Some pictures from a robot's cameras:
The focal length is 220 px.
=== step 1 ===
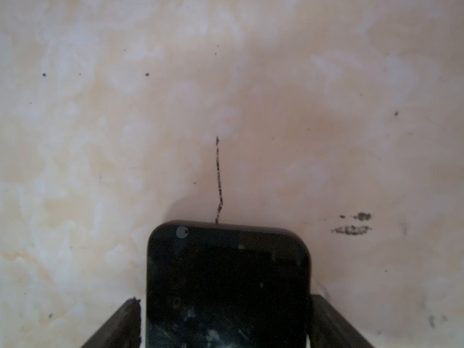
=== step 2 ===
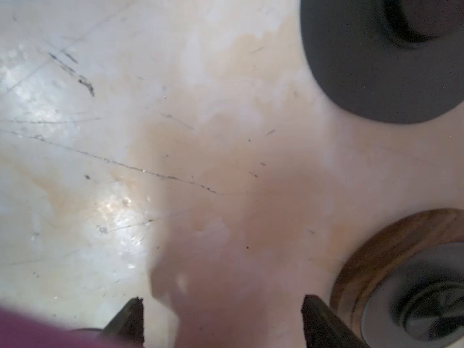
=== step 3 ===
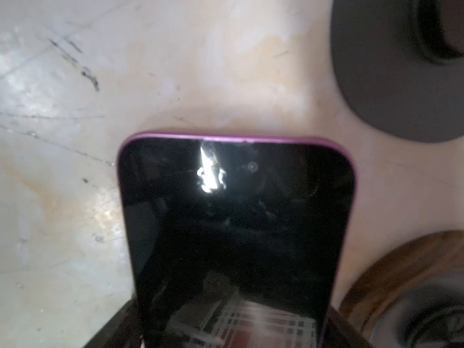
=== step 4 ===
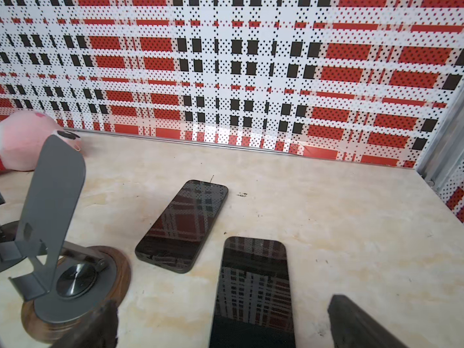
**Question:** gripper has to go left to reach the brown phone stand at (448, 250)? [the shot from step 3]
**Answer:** no

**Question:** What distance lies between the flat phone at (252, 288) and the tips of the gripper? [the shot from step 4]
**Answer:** I estimate 12.8 centimetres.

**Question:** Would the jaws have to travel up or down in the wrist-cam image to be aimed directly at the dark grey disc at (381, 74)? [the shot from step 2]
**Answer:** Camera frame says up.

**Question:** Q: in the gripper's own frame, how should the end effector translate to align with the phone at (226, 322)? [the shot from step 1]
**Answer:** Shift 0.2 centimetres right and 0.0 centimetres down.

